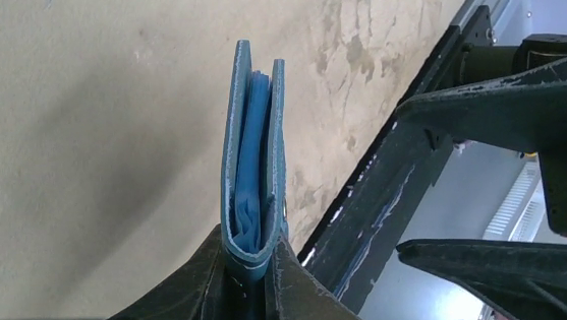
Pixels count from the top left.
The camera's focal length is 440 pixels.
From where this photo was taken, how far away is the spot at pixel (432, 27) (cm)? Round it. 46 centimeters
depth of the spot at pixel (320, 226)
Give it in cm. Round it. 36 centimeters
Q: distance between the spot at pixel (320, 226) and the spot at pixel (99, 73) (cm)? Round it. 22 centimeters
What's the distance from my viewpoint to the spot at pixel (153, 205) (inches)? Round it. 9 inches
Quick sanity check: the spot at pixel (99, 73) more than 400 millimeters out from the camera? no
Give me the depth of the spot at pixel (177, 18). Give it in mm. 224 millimeters
